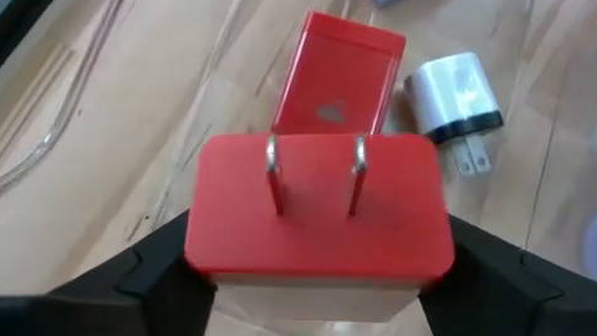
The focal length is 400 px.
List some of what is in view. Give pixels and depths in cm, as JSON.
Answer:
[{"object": "red plug block", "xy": [317, 199], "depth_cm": 7.6}, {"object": "white plug", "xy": [454, 101], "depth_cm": 17.7}]

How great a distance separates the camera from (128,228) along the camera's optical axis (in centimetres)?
18.4

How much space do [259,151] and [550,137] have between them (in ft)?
0.57

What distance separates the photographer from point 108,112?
191 millimetres

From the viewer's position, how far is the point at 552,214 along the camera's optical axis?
0.19 meters

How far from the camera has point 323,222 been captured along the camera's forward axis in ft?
0.24

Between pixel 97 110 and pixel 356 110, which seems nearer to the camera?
pixel 356 110

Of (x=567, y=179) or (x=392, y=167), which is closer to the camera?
(x=392, y=167)

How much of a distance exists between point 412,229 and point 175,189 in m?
0.14

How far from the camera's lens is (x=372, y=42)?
6.70 inches

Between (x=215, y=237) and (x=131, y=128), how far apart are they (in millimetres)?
139

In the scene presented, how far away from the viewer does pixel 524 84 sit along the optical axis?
0.20m

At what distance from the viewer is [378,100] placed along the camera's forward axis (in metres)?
0.17

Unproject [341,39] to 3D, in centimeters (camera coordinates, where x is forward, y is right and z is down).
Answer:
(17.0, 1.8, -5.5)

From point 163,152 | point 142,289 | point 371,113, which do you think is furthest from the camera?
point 163,152

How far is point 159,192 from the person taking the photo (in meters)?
0.19

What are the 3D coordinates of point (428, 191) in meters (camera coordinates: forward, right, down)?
(0.077, 0.024, 0.004)

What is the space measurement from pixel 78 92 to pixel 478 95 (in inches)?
7.36
